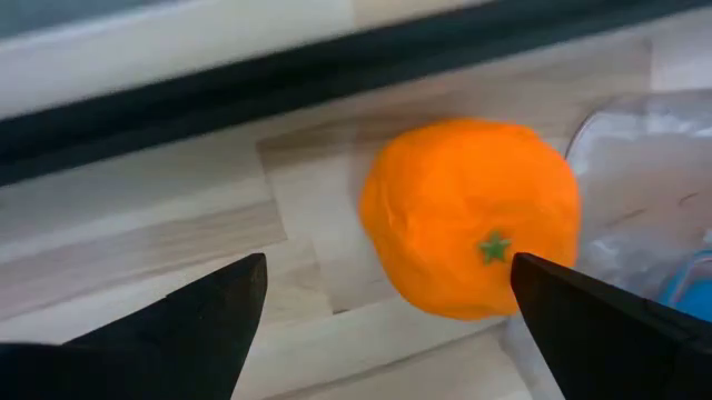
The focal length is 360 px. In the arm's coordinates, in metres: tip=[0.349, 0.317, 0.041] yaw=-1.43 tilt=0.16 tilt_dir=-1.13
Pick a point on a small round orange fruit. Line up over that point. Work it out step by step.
Small round orange fruit: at (471, 201)
Spot straight below the gripper: (386, 254)
Offset right in the picture ≈ 0.026 m
Offset up in the picture ≈ 0.018 m
Picture right, in the arm's axes = (cos(yaw), sin(yaw)) = (cos(-1.43), sin(-1.43)) = (0.140, -0.990)
Picture up, in the arm's axes = (-sin(yaw), cos(yaw)) = (0.990, 0.140)
Move = offset right × picture right + offset up × picture up = 0.026 × (0.140, -0.990) + 0.018 × (0.990, 0.140) = (0.021, -0.023) m
New position = tip + move = (0.349, 0.317) + (0.021, -0.023) = (0.370, 0.294) m
Distance to move = √(0.021² + (-0.023)²) = 0.031 m
Already lined up (within 0.02 m)? 0.031 ≥ 0.02, so no
